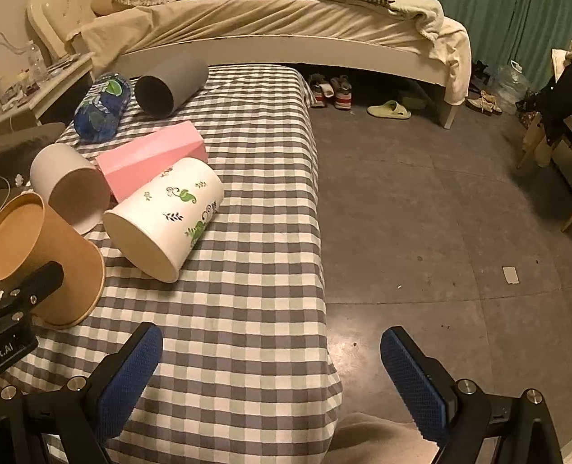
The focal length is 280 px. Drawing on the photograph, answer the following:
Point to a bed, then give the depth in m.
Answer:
[273,22], 0.916 m

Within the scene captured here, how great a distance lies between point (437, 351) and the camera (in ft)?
2.116

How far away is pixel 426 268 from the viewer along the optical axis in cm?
79.4

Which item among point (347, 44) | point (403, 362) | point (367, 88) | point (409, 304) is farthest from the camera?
point (367, 88)

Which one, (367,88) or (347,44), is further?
(367,88)

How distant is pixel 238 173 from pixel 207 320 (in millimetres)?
147

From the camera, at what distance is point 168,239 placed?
163 millimetres

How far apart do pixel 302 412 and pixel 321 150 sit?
1.046m

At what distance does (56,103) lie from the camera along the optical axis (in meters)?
0.789

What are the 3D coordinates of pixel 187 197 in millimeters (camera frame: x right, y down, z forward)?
(-68, -24, 184)

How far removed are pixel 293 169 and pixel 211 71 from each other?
296 mm

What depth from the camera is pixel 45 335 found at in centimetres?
16.1

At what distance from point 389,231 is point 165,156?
0.792 meters

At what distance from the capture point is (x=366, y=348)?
657 millimetres

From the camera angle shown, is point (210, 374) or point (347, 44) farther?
point (347, 44)

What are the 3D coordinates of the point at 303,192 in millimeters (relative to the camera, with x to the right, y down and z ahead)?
(16, -37, 254)

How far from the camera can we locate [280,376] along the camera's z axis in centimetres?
16.4

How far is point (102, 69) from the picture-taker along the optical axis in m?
0.954
